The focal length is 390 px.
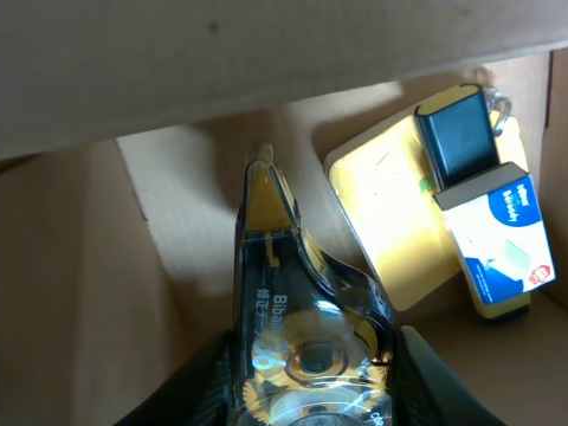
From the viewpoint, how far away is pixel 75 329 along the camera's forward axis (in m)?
0.09

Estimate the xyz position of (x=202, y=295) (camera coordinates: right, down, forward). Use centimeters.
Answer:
(-3.6, 3.6, 17.3)

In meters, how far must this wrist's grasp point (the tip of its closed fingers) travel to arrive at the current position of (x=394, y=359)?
0.02

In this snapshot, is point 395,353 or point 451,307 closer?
point 395,353

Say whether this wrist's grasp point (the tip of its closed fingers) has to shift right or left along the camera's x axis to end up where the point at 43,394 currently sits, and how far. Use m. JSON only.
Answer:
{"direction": "left", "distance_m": 0.052}

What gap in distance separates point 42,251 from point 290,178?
0.09 meters

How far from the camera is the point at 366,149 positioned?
5.66 inches

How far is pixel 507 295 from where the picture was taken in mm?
148

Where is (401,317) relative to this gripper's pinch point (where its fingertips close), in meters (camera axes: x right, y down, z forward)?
(0.053, 0.018, 0.091)

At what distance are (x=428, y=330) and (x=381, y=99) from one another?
0.11 m

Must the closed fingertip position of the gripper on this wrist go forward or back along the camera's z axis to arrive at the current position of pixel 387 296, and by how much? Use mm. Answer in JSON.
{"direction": "forward", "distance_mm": 71}

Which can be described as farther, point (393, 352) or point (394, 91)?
point (394, 91)

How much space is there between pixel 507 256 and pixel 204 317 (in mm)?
130

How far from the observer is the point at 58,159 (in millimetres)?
104

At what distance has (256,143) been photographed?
0.497 feet

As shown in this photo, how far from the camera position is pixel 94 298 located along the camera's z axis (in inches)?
4.14

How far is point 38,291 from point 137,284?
5.3cm

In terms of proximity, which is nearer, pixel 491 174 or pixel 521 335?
pixel 491 174

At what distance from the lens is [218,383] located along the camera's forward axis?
0.07m

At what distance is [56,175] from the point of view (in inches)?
3.98

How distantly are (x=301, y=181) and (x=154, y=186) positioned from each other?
0.06 metres

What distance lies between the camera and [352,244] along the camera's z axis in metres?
0.17

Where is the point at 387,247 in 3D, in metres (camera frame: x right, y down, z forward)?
(0.043, 0.015, 0.158)

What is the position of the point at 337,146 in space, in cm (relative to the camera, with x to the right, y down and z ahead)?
(2.2, -2.7, 15.6)

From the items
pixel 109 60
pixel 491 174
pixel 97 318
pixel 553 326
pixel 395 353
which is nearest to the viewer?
pixel 109 60

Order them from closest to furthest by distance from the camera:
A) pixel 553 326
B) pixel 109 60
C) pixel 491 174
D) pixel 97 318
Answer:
pixel 109 60 → pixel 97 318 → pixel 491 174 → pixel 553 326

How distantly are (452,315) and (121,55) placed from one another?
18.9 cm
